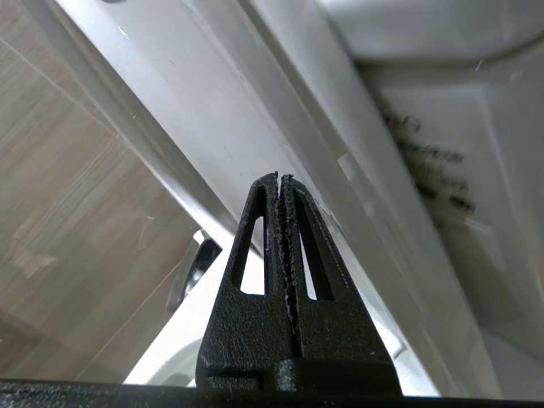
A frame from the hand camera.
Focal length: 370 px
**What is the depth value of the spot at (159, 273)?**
87.3 cm

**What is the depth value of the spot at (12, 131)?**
62.2 cm

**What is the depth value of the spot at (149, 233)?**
82.8 cm

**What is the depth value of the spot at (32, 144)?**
64.5 cm

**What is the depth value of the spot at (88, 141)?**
69.5 cm

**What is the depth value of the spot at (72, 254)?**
74.7 cm

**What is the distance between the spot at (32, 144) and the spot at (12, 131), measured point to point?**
3.8 cm

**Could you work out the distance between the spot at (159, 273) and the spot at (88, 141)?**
35.6 cm

